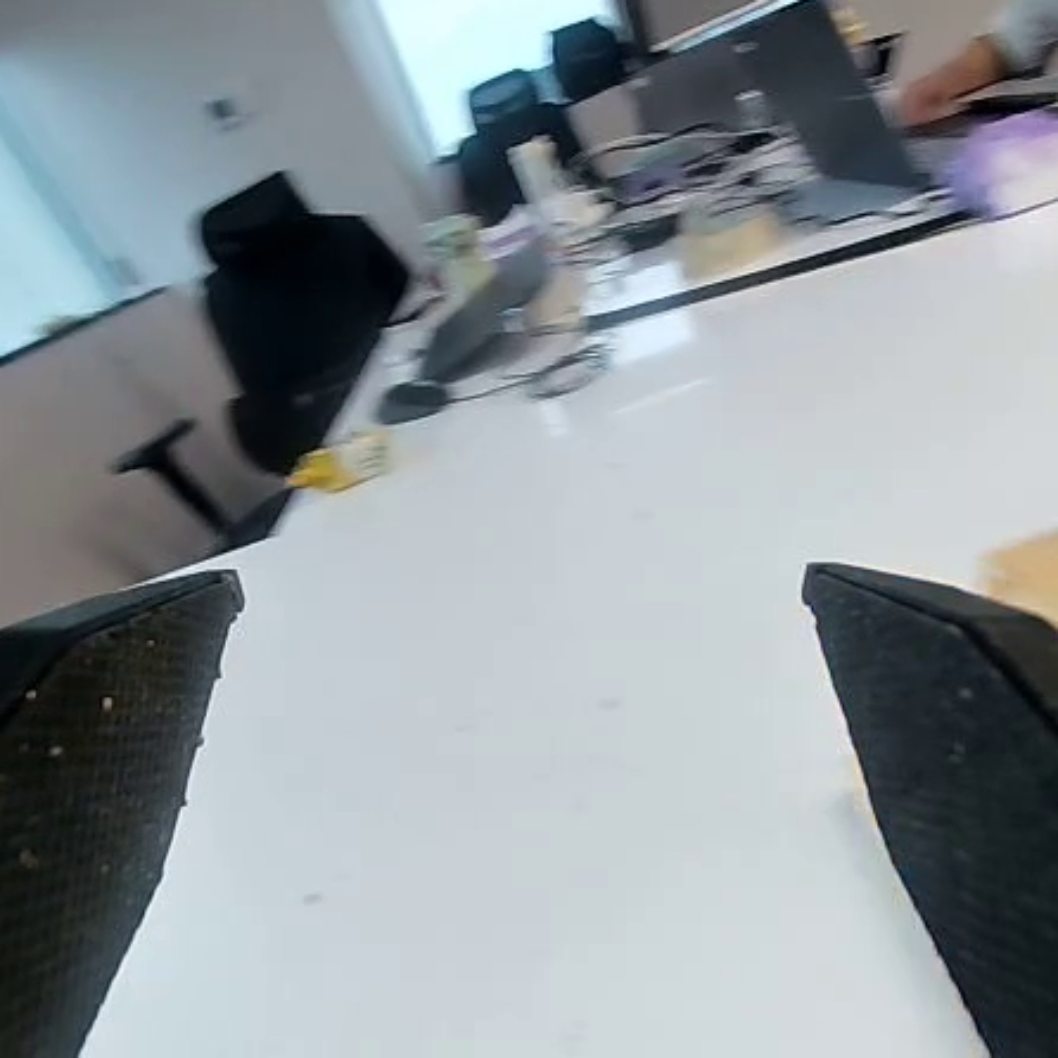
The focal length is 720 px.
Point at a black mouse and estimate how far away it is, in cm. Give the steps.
Location: (413, 399)
Opposite edges: (380, 403), (447, 403)
Size in the image = 447 - 380 = 67 px
Physical size ≈ 7.5 cm
Distance from the camera = focal length * physical size / size in the image = 720 * 7.5 / 67 = 80.6 cm
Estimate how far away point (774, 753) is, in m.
0.276
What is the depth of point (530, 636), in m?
0.392
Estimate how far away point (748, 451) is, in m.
0.471
